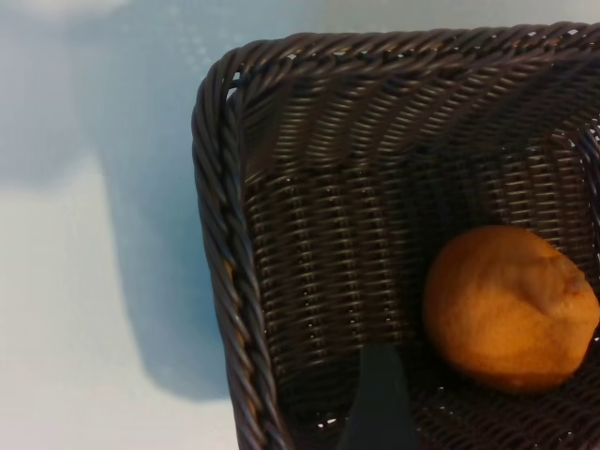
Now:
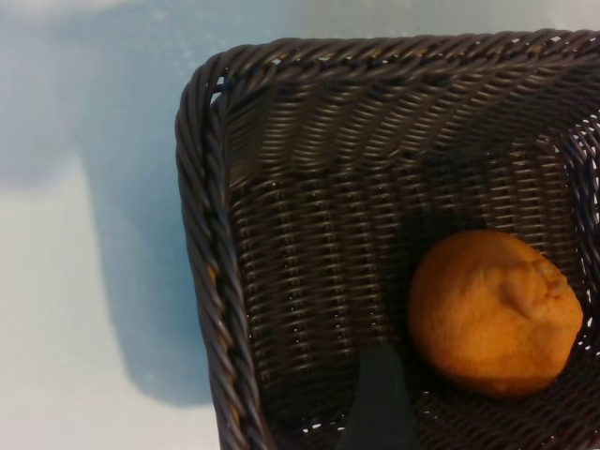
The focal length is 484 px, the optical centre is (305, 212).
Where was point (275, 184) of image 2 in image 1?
[289, 179]
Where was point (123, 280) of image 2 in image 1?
[138, 276]
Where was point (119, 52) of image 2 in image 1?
[133, 49]
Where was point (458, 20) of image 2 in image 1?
[471, 14]
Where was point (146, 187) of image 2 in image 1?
[161, 184]
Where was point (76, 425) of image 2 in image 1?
[93, 419]
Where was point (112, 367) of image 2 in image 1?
[129, 363]
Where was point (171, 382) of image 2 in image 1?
[186, 377]
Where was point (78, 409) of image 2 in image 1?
[95, 404]
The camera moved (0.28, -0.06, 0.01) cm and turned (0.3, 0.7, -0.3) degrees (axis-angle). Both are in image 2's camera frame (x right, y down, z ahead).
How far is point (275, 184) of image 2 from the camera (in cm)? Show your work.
Match in image 1: (289, 179)
Lens distortion: small
Without the rotation = (289, 179) rotated by (-0.3, -0.7, 0.3) degrees = (283, 181)
Parallax in x = 283 - 275 = 8 px, too small to triangulate
Estimated depth: about 17.9 cm
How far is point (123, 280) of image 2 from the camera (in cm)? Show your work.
Match in image 1: (138, 276)
Lens distortion: small
Without the rotation = (138, 276) rotated by (-0.3, -0.7, 0.3) degrees = (131, 278)
Parallax in x = 131 - 123 = 8 px, too small to triangulate
Estimated depth: about 17.1 cm
